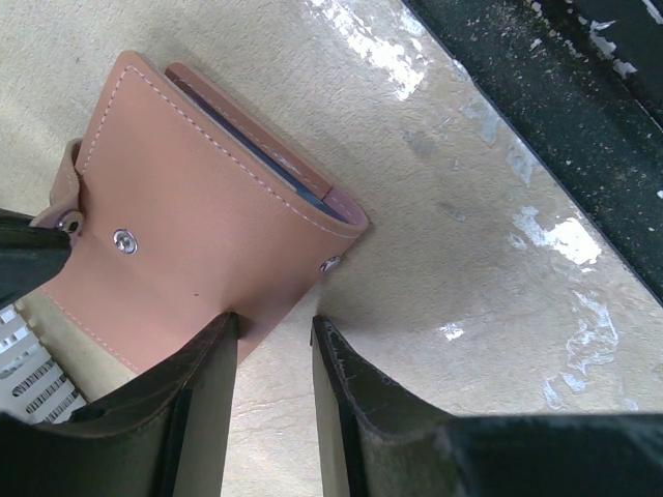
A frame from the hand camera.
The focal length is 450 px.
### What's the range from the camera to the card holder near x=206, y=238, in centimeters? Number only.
13.0

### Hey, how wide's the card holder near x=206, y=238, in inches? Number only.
3.3

